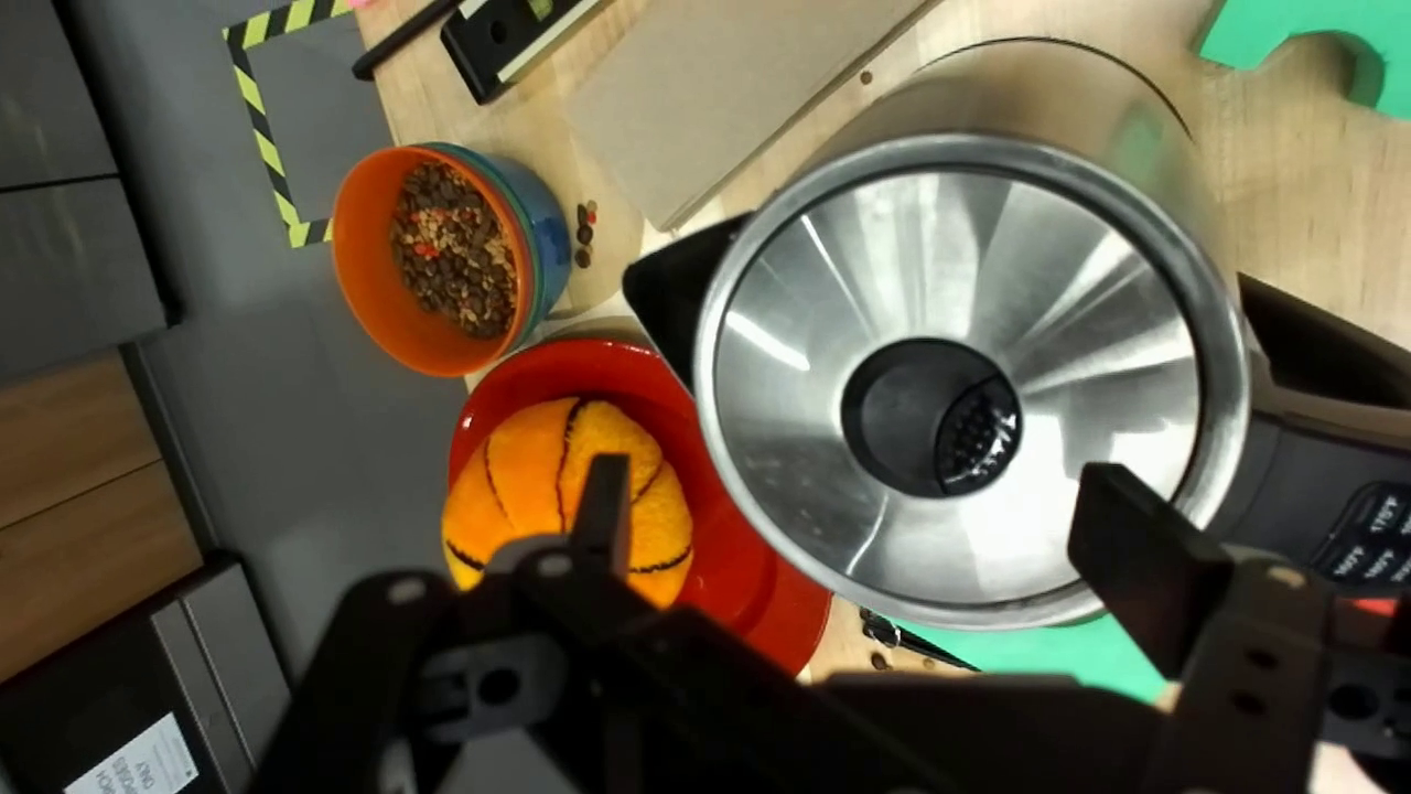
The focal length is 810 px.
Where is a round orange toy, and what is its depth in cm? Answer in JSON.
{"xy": [516, 492], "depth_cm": 41.2}
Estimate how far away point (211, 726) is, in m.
2.243
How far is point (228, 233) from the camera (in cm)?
192.6
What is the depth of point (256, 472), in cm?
220.3
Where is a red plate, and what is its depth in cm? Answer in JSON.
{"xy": [746, 588], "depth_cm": 48.5}
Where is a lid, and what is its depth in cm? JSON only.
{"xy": [952, 351], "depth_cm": 16.6}
